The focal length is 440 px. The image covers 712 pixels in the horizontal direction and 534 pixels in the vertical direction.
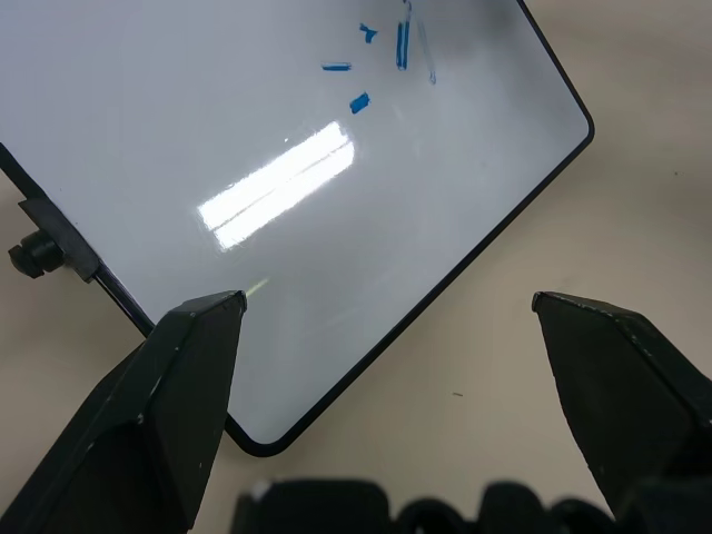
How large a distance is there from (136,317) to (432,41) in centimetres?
15.5

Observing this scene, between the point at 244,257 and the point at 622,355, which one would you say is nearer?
the point at 622,355

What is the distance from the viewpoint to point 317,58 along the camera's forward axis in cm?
15.5

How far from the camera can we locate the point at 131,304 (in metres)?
0.121

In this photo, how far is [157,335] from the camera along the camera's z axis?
0.070 meters

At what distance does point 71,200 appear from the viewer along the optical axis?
11.7 cm

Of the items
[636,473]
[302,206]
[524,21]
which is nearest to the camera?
[636,473]

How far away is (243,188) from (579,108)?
7.17 inches

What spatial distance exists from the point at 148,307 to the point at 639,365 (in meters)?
0.117

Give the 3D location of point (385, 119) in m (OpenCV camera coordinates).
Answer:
(0.011, -0.058, 0.167)

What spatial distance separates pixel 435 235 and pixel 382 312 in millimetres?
40

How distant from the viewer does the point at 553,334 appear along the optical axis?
9.6cm

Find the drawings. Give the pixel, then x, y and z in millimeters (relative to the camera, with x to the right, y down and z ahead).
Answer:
(399,47), at (18, -89, 172)

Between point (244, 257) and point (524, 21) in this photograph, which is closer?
point (244, 257)

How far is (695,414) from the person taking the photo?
0.059m

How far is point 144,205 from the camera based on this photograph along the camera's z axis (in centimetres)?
12.5

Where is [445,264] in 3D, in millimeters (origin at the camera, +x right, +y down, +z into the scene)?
(35, -2, 171)

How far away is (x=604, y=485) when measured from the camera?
0.251 feet
